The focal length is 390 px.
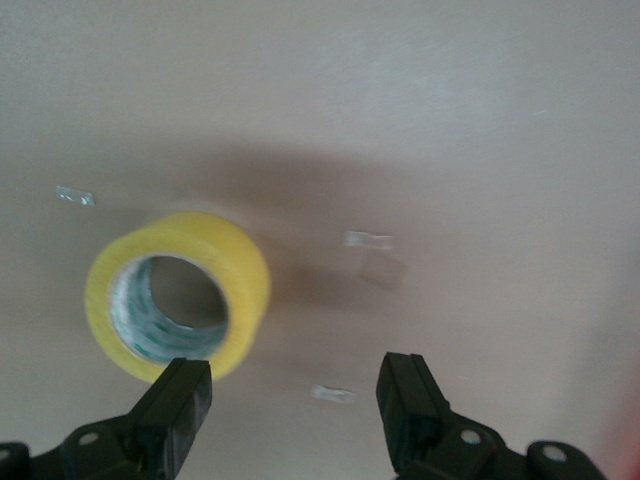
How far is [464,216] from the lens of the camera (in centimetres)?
26.2

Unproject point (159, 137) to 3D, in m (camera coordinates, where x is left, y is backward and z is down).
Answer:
(0.110, -0.259, -0.070)

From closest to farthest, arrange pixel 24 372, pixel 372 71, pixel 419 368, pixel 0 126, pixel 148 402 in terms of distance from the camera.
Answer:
1. pixel 148 402
2. pixel 419 368
3. pixel 372 71
4. pixel 0 126
5. pixel 24 372

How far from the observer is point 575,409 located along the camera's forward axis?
299mm

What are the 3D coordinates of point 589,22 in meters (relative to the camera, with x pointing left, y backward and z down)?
(-0.156, -0.225, -0.128)

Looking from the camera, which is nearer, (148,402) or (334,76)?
(148,402)

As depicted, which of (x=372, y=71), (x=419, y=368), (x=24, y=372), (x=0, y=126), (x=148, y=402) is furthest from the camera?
(x=24, y=372)

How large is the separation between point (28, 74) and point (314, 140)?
0.636 feet

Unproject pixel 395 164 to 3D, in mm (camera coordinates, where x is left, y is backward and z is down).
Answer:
(-48, -255, -51)

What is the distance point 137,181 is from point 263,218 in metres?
0.09

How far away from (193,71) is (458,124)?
0.566ft

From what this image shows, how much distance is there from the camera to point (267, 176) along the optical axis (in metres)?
0.26

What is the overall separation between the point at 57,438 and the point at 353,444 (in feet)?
0.86

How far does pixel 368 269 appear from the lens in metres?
0.28

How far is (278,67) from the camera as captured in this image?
0.794 ft

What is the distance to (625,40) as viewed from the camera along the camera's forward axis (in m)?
0.23

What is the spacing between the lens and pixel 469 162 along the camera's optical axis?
0.825ft

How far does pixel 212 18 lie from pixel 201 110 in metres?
0.06

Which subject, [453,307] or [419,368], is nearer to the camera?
[419,368]

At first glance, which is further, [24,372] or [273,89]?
[24,372]

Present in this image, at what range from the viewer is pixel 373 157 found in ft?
0.83

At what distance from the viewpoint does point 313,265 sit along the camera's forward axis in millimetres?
278

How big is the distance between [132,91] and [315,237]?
155 millimetres
